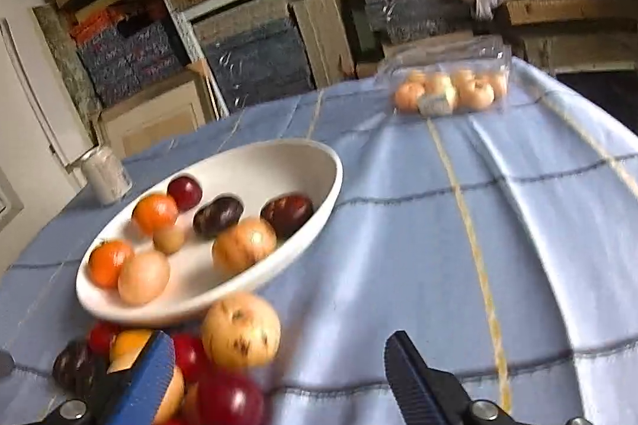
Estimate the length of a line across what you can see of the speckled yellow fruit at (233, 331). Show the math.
Actual span ≈ 4.4 cm
Edges: (201, 337), (280, 324)
Apparent span = √((280 - 201)² + (337 - 324)²) = 80 px
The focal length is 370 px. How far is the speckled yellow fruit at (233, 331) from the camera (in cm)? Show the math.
Depth = focal length × actual span / apparent span = 370 × 4.4 / 80 = 20.4 cm
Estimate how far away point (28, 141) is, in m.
1.268
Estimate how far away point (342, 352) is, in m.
0.192
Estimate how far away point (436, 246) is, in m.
0.230
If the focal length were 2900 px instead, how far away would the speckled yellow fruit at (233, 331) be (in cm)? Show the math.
Depth = focal length × actual span / apparent span = 2900 × 4.4 / 80 = 159.5 cm
